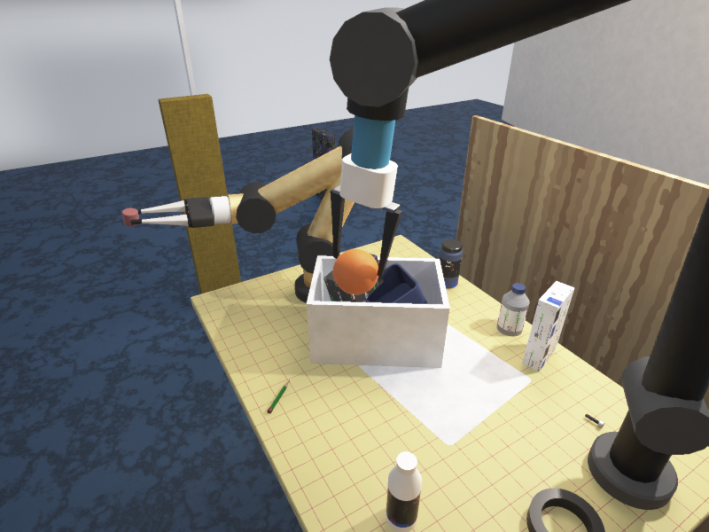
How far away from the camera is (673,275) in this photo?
1.103 m

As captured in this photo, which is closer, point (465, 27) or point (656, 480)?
point (465, 27)

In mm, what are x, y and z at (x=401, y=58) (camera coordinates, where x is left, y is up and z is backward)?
(-53, 236, -518)

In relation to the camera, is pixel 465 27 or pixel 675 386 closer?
pixel 465 27

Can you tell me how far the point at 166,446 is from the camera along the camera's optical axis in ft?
5.557

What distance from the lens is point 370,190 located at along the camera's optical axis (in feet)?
2.105

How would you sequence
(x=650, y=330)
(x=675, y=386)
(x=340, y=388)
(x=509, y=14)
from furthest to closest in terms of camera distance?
(x=650, y=330), (x=340, y=388), (x=675, y=386), (x=509, y=14)

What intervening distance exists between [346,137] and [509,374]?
26.03 inches

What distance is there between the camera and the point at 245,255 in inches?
113.00

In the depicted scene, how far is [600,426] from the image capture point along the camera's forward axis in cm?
89.2

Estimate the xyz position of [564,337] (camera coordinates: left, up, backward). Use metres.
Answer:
(-0.664, -0.225, -1.440)

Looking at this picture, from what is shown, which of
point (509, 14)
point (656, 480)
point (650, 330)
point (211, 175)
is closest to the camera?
point (509, 14)

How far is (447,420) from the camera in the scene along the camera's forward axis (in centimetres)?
91.5

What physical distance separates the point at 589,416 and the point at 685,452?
0.226 m

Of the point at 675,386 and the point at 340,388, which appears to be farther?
the point at 340,388

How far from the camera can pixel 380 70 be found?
0.532 meters

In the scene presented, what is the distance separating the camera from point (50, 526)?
144.6 centimetres

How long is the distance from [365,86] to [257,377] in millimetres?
698

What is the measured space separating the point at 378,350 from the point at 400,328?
0.079 m

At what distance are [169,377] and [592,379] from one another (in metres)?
1.670

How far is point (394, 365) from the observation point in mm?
1042

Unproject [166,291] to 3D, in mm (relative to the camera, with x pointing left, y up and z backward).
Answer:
(1049, -141, -2542)

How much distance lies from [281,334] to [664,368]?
0.791 meters
